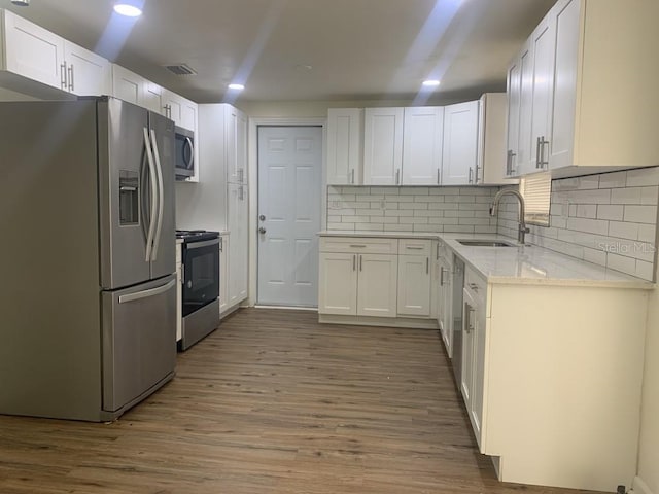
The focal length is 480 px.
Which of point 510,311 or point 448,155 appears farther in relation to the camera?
point 448,155

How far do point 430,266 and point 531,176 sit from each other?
62.4 inches

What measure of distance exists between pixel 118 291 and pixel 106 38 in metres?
1.85

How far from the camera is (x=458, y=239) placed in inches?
169

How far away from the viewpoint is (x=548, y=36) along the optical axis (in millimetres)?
2346

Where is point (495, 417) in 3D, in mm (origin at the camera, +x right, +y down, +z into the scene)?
(727, 745, 2105)

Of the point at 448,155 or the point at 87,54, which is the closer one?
the point at 87,54

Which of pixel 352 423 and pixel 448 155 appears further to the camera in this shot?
pixel 448 155

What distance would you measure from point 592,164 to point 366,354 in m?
2.44

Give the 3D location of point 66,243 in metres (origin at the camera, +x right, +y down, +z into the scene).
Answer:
(-1.41, -0.02, 2.58)

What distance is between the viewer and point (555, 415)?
207cm

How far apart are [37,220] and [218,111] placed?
8.11ft

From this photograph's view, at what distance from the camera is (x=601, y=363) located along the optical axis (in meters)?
2.02

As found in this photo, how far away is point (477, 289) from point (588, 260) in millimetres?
701

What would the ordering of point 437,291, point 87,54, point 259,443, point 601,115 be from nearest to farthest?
point 601,115
point 259,443
point 87,54
point 437,291

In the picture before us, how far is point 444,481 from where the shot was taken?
2.13 metres

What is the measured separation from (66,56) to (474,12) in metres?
2.42

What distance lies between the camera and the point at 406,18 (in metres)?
2.86

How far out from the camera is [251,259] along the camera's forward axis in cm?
561

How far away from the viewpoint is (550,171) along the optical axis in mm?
2422

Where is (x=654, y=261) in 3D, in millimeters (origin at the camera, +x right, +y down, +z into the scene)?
(1294, 59, 1919)

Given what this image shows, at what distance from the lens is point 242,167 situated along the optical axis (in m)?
5.25

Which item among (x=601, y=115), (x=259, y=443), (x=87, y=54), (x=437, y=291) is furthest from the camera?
(x=437, y=291)
